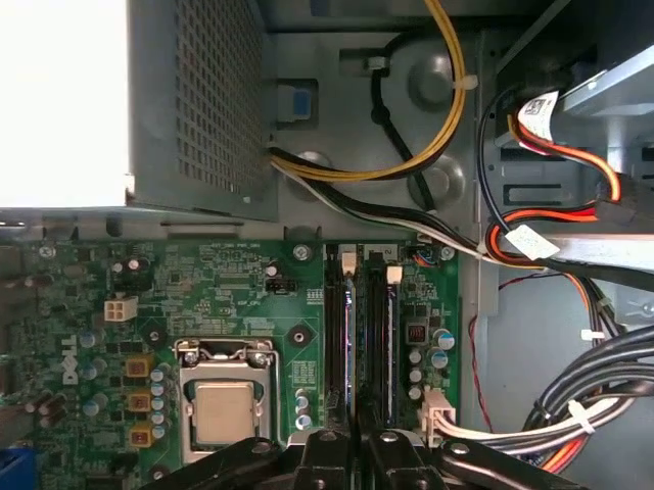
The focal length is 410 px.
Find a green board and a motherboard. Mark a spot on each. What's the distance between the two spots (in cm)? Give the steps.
Green board: at (202, 286), depth ≈ 20.7 cm
Motherboard: at (150, 354), depth ≈ 20.8 cm
Gap across the image ≈ 4.5 cm
Depth gap = 20.8 - 20.7 = 0.1 cm
Straight-line distance = √(gap across the image² + depth gap²) = √(4.5² + 0.1²) = 4.5 cm
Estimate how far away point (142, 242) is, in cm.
20.7
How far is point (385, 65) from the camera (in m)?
0.204
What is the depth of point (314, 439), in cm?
10.6
